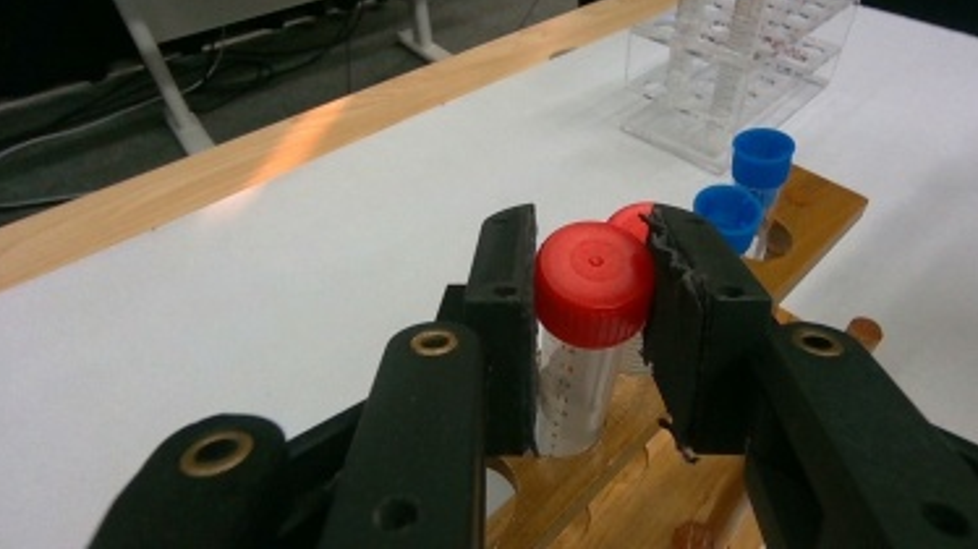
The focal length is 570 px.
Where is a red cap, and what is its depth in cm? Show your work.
Position in the image: (594, 267)
Endpoints: (594, 223), (594, 349)
Size in pixels = 349 - 223 = 126 px
Actual size: about 2.1 cm
Depth = focal length * actual size / size in pixels = 570 * 2.1 / 126 = 9.5 cm
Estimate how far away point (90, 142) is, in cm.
153.1
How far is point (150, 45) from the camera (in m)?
1.369
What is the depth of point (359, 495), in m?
0.048
